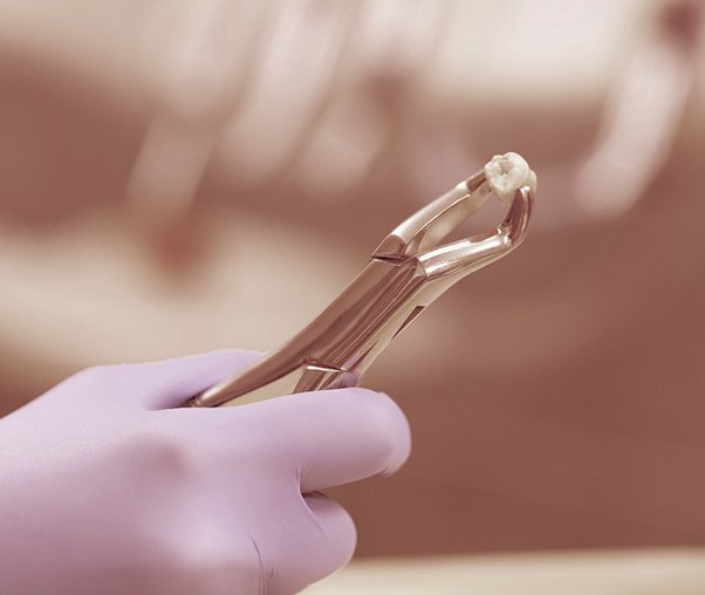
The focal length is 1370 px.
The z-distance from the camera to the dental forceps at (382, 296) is 28.4 cm.
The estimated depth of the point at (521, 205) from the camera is 28.2 cm.
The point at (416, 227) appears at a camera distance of 28.6 cm.
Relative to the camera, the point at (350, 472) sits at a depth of 30.0 cm.
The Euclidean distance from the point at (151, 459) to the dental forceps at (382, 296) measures 5.9 cm.
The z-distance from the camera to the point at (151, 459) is 28.5 cm.
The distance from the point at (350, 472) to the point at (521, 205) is 6.9 cm.
